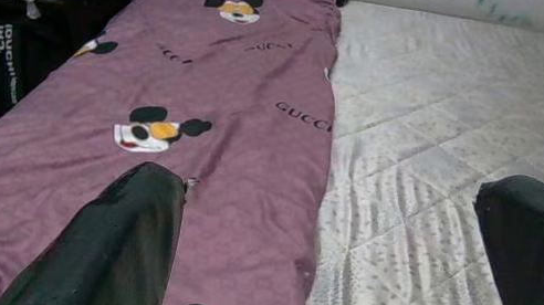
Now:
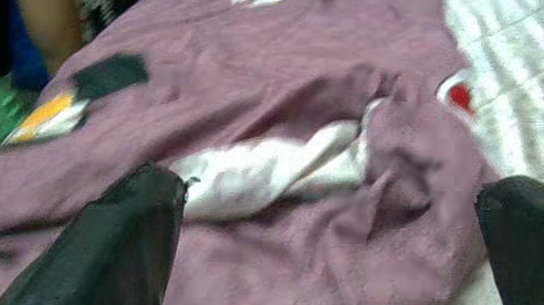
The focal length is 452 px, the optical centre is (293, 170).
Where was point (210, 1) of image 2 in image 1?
[90, 136]
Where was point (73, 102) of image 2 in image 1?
out of view
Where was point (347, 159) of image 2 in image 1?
out of view
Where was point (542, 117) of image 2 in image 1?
out of view
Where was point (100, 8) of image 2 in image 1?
[4, 53]
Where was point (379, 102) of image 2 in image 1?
out of view
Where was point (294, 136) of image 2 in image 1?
out of view
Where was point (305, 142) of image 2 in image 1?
out of view
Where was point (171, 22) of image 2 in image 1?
[35, 164]
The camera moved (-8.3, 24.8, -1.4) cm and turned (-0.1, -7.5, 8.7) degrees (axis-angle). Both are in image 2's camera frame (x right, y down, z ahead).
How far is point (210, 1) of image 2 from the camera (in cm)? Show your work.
Match in image 1: (90, 136)
Lens distortion: small
Without the rotation = (90, 136) rotated by (0.1, 7.5, -8.7) degrees = (155, 162)
Disparity in y = 162 - 1 = 161 px
Pixels from centre = 162 - 170 = -8 px
Depth = (focal length * move down - pixels from centre * move ahead) / disparity = (452 * 24.8 - (-8) * (-1.4)) / 161 = (11209.6 - 11.2) / 161 = 11198.4 / 161 = 69.6 cm
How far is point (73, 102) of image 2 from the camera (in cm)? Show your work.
Match in image 1: out of view, so can't triangulate
Estimated depth: about 50.3 cm
